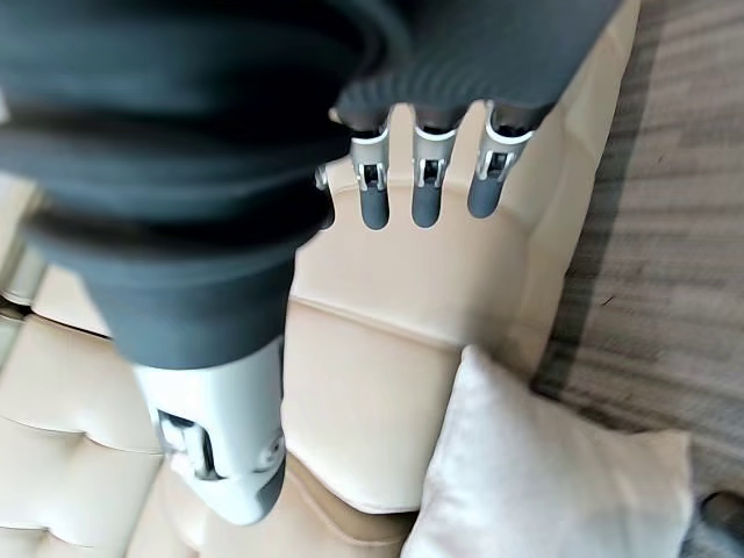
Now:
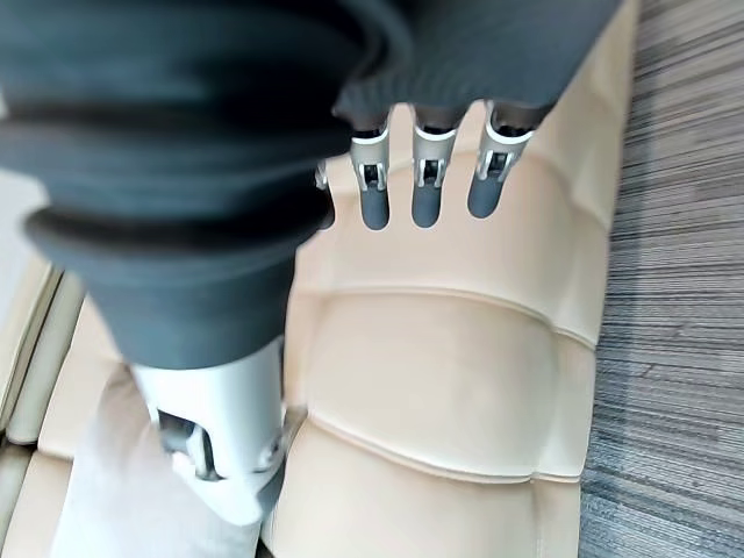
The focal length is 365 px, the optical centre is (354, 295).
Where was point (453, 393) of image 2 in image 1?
[429, 277]
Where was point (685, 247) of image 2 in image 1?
[662, 192]
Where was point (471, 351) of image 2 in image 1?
[449, 244]
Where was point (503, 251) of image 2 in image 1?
hidden
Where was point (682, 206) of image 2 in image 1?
[667, 152]
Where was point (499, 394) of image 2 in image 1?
[468, 283]
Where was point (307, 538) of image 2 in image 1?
[287, 399]
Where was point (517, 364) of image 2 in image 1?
[488, 261]
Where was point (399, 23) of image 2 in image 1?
on the gripper
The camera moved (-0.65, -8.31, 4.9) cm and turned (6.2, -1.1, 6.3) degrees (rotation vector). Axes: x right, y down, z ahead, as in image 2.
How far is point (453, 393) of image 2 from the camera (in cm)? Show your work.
In image 1: (429, 277)
Lens distortion: small
Without the rotation = (429, 277) rotated by (-6.2, 1.1, -6.3) degrees = (436, 308)
Parallax in y = 308 − 393 = -85 px
Pixels from centre = 308 − 295 = 13 px
Depth = (focal length × move down − pixels from centre × move ahead) ÷ parallax = (365 × (-8.31) − 13 × 4.9) ÷ (-85) = (-3033.15 − 63.7) ÷ (-85) = -3096.85 ÷ (-85) = 36.4 cm
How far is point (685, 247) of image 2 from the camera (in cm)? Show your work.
In image 1: (662, 192)
Lens distortion: small
Without the rotation = (662, 192) rotated by (-6.2, 1.1, -6.3) degrees = (654, 199)
Parallax in y = 199 − 247 = -48 px
Pixels from centre = 199 − 295 = -96 px
Depth = (focal length × move down − pixels from centre × move ahead) ÷ parallax = (365 × (-8.31) − (-96) × 4.9) ÷ (-48) = (-3033.15 − (-470.4)) ÷ (-48) = -2562.75 ÷ (-48) = 53.4 cm
